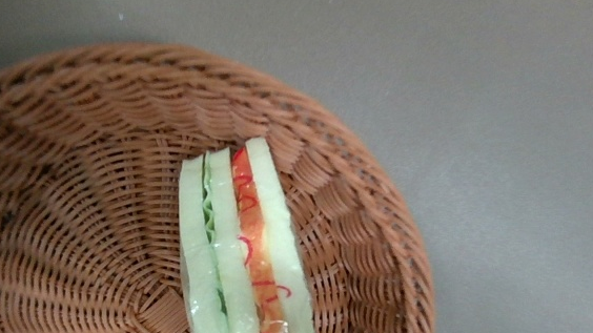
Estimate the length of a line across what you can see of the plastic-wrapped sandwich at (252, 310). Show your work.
Physical size: about 5.1 cm
Opposite edges: (189, 320), (310, 302)
Size in the image = sqrt((310 - 189)^2 + (320 - 302)^2) = 122 px
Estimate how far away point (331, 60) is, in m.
0.237
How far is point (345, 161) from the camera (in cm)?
19.8
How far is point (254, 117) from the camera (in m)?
0.203
